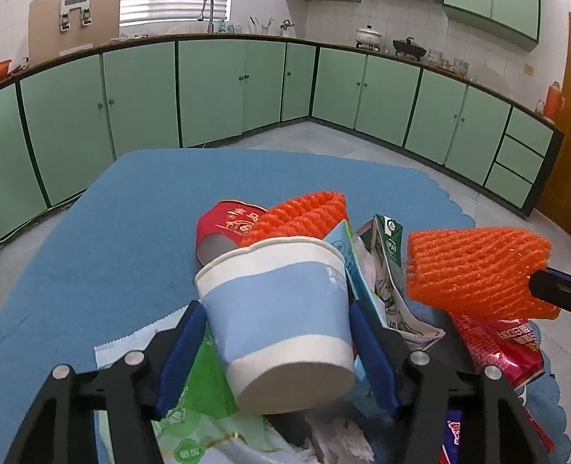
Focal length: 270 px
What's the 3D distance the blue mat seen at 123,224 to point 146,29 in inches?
72.8

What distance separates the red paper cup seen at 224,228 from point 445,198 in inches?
13.7

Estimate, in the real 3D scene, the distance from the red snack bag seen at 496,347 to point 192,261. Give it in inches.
10.8

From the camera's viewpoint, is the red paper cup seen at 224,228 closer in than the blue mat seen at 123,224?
Yes.

